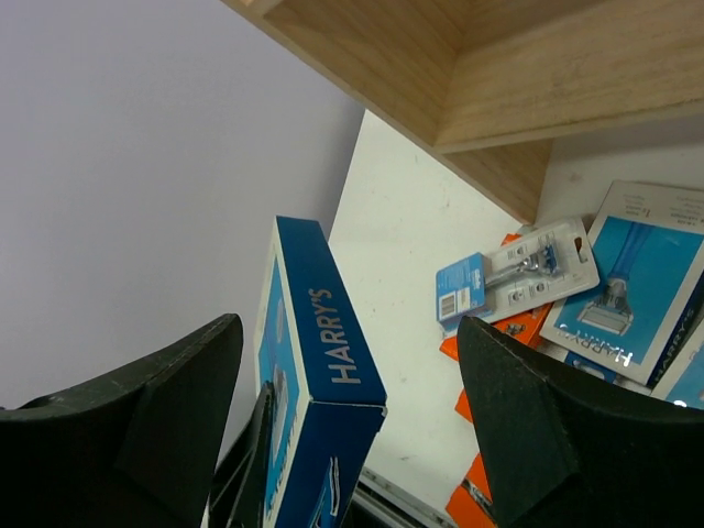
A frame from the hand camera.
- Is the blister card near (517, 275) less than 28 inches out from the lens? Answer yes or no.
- Yes.
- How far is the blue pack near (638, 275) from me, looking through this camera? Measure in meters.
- 0.42 meters.
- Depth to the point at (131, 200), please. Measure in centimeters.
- 69 centimeters.
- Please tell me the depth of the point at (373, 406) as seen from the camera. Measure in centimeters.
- 17 centimeters.
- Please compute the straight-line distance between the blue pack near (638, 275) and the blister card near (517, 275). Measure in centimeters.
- 12 centimeters.
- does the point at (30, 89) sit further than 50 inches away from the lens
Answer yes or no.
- No.
